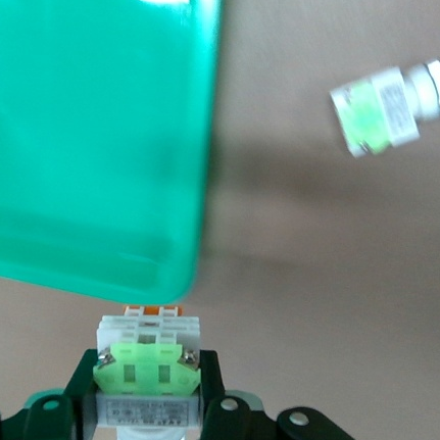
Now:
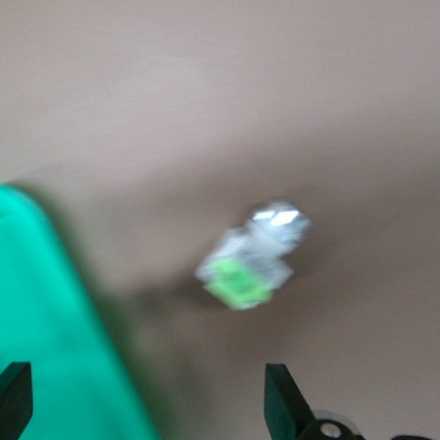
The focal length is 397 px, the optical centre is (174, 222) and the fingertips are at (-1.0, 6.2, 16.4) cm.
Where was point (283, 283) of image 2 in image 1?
[402, 143]
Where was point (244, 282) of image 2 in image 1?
[370, 120]
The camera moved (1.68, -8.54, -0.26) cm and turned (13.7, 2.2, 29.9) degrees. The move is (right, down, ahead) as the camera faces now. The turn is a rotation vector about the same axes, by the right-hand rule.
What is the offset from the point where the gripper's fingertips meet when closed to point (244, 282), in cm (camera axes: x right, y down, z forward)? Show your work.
In image 1: (370, 120)
Lens distortion: small
Without the rotation = (370, 120) rotated by (-13.7, -2.2, -29.9) degrees = (294, 140)
Shift in y = 140 - 282 = -142 px
Pixels from centre = 140 - 222 = -82 px
Depth = (focal length * move down - pixels from centre * move ahead) / shift = (397 * (-8.54) - (-82) * (-0.26)) / (-142) = (-3390.38 - 21.32) / (-142) = -3411.7 / (-142) = 24.0 cm
Right of the camera = (x - centre x) * depth / focal length = (244 - 174) * 24.0 / 397 = 4.2 cm
Down from the camera = (y - centre y) * depth / focal length = (282 - 222) * 24.0 / 397 = 3.6 cm
Offset = (right, down, depth) - fingertips = (4.2, 3.6, 24.0) - (-1.0, 6.2, 16.4) = (5.2, -2.6, 7.6) cm
Between the fingers? no
